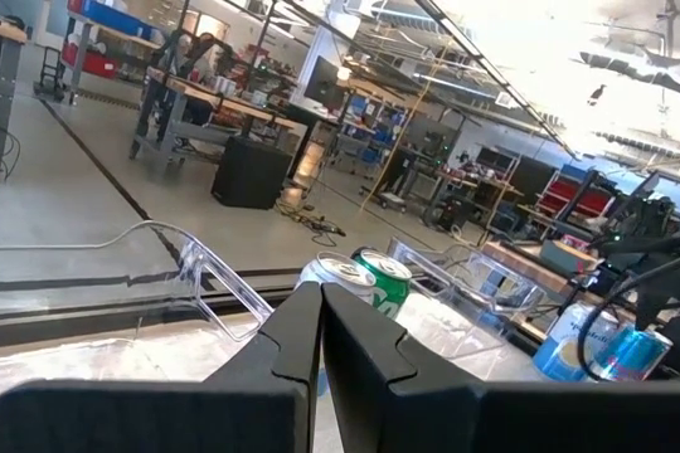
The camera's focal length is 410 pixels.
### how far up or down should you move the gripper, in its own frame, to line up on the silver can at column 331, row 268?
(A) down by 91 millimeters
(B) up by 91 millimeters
A

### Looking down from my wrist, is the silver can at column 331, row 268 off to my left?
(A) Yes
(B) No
B

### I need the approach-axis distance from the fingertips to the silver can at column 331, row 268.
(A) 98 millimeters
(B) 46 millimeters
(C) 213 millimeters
C

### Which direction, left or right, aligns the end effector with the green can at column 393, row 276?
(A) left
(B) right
B

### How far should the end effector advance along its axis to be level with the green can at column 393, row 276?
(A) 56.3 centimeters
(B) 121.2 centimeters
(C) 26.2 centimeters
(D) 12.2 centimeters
C

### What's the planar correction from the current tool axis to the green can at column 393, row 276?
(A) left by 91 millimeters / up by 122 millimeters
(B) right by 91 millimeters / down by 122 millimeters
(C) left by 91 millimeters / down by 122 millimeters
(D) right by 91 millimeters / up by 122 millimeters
B

